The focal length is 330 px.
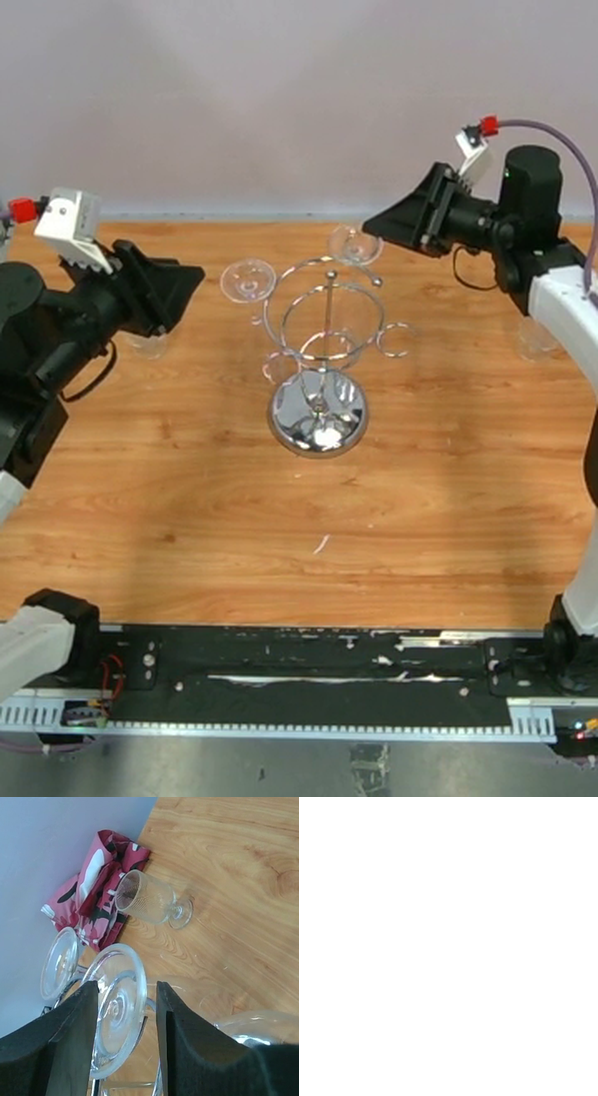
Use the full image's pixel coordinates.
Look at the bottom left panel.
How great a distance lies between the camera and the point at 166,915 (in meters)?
0.527

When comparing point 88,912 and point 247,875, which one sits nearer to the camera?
point 247,875

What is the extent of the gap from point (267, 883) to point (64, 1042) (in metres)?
0.408

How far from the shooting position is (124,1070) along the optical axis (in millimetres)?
560

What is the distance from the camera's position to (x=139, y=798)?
2.536 feet

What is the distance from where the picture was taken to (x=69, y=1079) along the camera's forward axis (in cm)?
9.0

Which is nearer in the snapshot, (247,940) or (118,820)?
(247,940)

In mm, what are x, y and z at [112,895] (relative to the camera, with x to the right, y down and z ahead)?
(-80, -108, 688)

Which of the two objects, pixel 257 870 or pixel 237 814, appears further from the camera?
pixel 237 814

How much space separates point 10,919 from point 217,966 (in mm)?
533

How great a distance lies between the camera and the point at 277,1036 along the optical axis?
364 mm

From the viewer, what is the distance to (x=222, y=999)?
44.1cm

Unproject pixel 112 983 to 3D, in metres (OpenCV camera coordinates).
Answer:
(-0.019, 0.019, 0.167)

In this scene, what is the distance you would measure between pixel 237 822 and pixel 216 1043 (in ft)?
1.642

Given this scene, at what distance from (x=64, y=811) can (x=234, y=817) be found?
0.391 m

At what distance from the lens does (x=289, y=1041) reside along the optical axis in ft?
1.159

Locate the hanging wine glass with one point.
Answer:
(119,968)

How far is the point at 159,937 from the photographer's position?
1.929 feet
